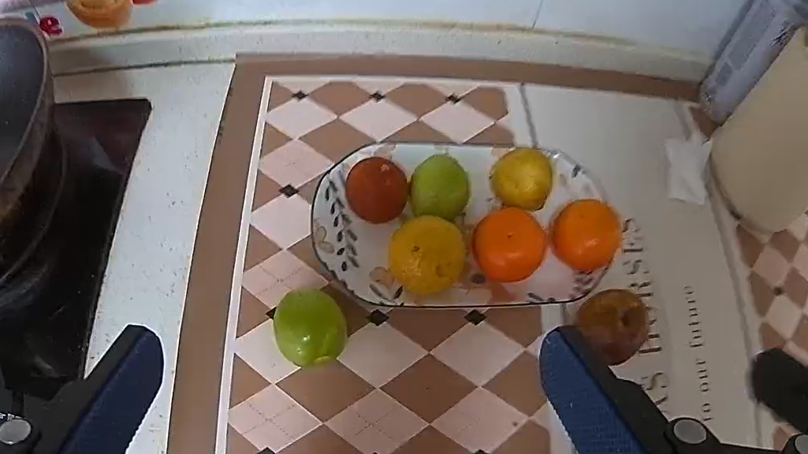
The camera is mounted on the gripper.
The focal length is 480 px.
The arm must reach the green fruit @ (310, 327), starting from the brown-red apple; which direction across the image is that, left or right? left
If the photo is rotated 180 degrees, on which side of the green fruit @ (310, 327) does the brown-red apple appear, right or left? left
